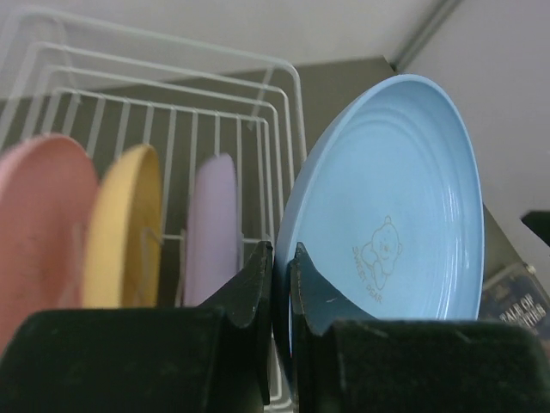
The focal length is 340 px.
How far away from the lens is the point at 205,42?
0.48 meters

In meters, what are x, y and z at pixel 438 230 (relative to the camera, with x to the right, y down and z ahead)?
(0.109, 0.016, 0.229)

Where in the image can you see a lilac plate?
(213,228)

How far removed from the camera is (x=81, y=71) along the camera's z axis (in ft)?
1.38

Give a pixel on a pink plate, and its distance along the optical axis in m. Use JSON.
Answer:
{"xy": [34, 224], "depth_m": 0.256}

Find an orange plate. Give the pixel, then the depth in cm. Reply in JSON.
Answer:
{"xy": [125, 228], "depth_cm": 20.1}

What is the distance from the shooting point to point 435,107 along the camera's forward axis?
0.635 feet

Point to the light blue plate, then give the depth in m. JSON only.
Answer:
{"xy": [391, 206], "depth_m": 0.201}

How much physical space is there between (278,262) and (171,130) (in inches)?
15.58

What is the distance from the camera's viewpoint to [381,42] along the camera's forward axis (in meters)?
0.67

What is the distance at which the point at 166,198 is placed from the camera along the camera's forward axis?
41.8cm

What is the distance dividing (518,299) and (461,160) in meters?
0.42

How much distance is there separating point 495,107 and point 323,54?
326 mm

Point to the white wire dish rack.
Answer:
(172, 103)

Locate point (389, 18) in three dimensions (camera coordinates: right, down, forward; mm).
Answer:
(204, -349, 616)

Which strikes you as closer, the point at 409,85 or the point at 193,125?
the point at 409,85

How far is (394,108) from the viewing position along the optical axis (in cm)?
18.0

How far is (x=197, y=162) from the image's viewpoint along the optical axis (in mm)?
456

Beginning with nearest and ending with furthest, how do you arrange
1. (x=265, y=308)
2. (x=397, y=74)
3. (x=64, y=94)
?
(x=265, y=308), (x=64, y=94), (x=397, y=74)

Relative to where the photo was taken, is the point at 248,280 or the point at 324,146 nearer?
the point at 248,280

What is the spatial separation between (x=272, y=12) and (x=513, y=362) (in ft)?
1.79

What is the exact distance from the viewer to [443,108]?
7.69 inches
